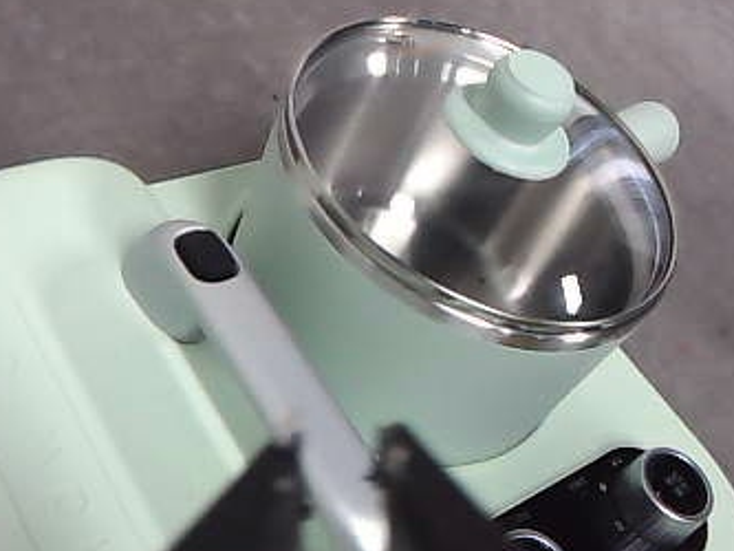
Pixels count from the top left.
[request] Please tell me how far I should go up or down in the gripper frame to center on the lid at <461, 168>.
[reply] 1.4 inches down.
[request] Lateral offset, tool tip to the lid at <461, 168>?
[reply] 1.6 inches to the right.
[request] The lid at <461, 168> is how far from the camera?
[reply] Approx. 13.9 inches.
